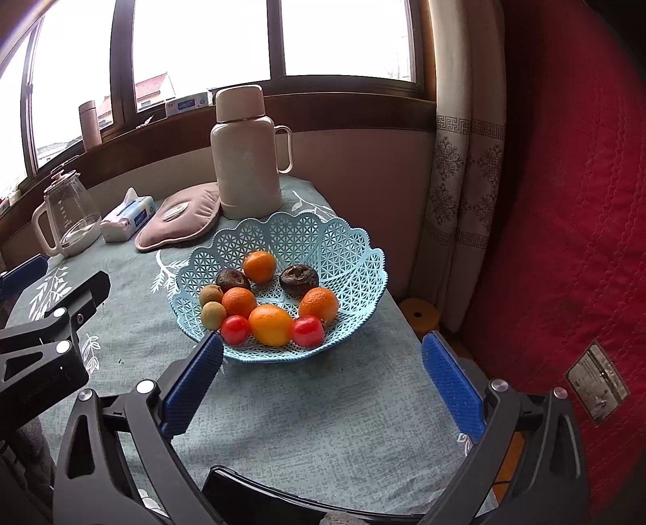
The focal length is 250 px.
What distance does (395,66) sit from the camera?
0.667 m

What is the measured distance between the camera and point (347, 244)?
0.953 feet

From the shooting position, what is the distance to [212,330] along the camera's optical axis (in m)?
0.207

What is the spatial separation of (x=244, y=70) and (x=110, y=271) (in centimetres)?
69.7

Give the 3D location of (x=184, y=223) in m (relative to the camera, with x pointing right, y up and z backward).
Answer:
(-0.229, 0.070, -0.371)

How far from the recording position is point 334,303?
0.227m

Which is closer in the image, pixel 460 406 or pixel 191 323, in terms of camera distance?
pixel 460 406

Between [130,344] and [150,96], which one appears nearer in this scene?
[130,344]

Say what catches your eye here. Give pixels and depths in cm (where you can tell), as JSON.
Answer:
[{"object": "red quilted cover", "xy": [565, 202]}, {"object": "light blue lattice fruit basket", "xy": [307, 238], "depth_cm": 32.1}]

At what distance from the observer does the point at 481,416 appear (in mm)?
56

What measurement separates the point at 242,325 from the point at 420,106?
0.832m

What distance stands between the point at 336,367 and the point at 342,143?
0.659m

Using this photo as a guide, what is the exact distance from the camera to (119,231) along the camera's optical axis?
39.0cm

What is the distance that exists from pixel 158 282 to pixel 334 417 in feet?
0.958

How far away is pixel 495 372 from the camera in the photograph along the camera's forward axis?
0.768 meters

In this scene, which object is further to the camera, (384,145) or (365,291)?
(384,145)

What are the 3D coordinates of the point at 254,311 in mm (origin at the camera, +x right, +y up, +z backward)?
(-60, -42, -219)

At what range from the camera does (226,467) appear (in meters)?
0.125
